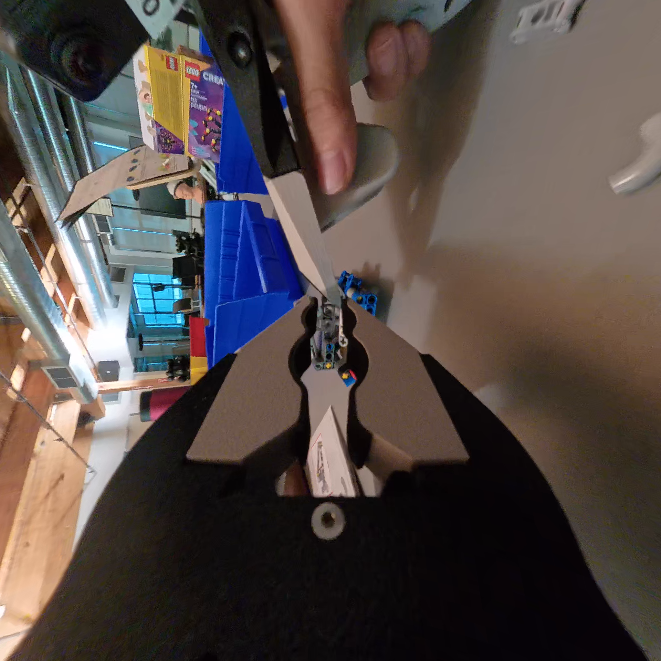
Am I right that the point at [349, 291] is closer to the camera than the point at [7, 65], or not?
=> yes
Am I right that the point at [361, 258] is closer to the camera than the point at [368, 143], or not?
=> no
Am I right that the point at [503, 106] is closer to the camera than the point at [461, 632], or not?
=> no
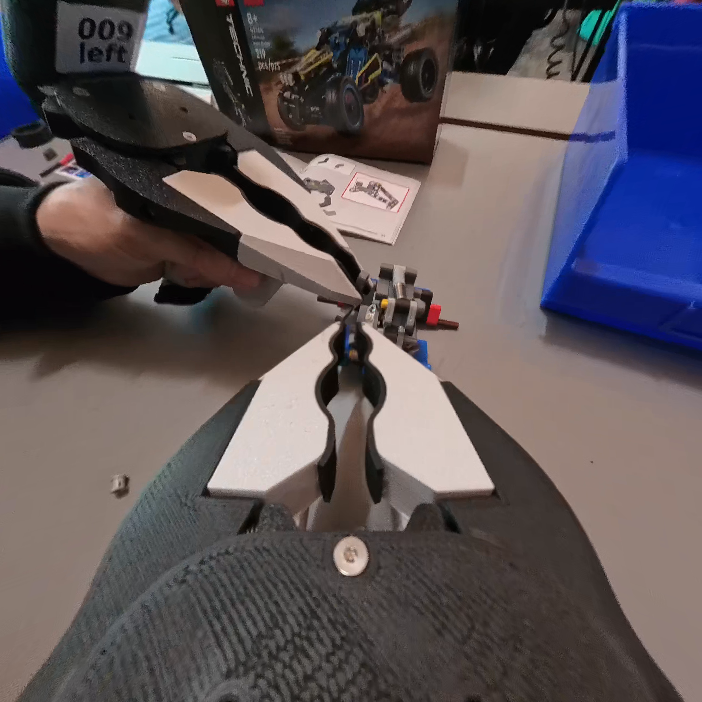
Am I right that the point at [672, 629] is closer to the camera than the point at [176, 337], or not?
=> yes
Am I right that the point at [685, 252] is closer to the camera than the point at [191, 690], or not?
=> no
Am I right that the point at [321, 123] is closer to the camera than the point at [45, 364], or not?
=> no
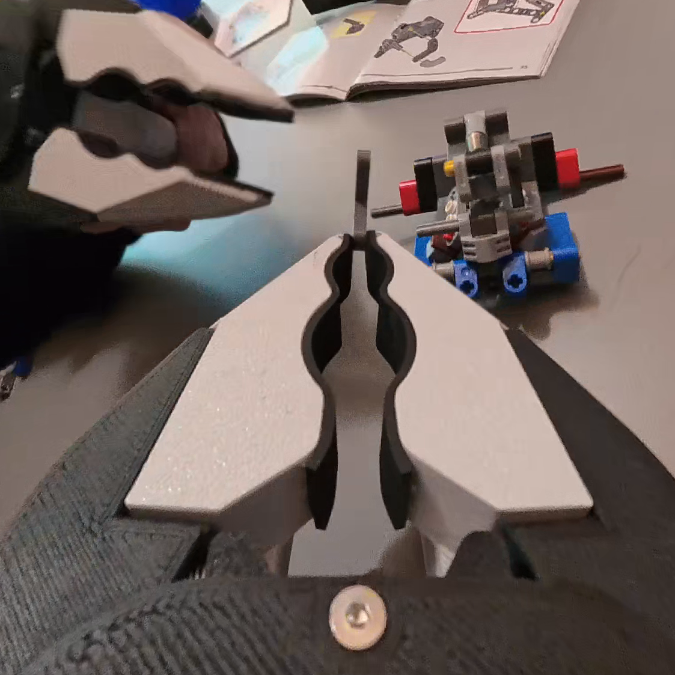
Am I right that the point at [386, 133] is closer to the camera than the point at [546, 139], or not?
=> no
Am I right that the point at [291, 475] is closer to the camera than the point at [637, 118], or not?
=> yes
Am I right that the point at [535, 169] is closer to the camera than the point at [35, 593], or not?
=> no
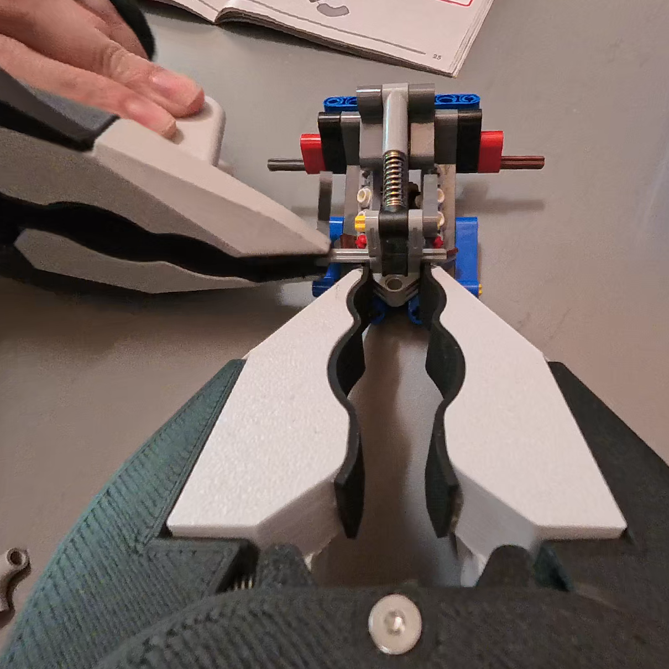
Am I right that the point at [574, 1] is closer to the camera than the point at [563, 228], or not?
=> no
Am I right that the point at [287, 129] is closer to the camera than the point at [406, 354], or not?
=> no
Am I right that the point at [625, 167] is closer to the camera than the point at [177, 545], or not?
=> no
